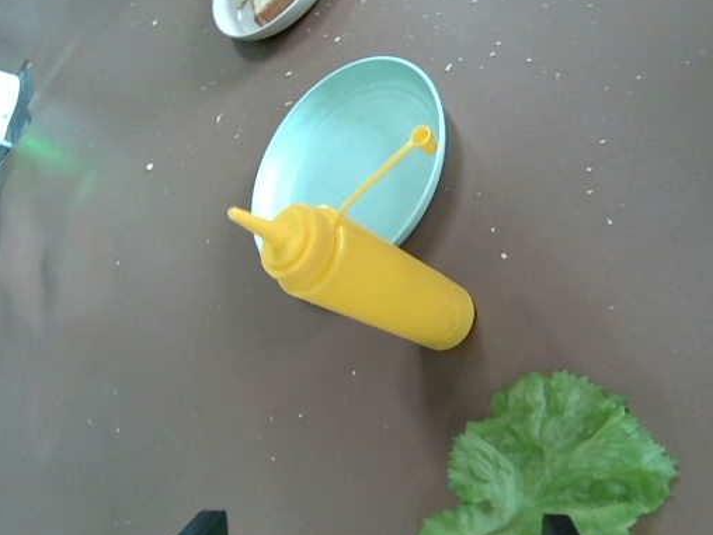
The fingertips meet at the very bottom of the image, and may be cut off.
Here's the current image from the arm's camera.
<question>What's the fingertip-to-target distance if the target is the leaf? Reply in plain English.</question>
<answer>approx 16.3 cm</answer>
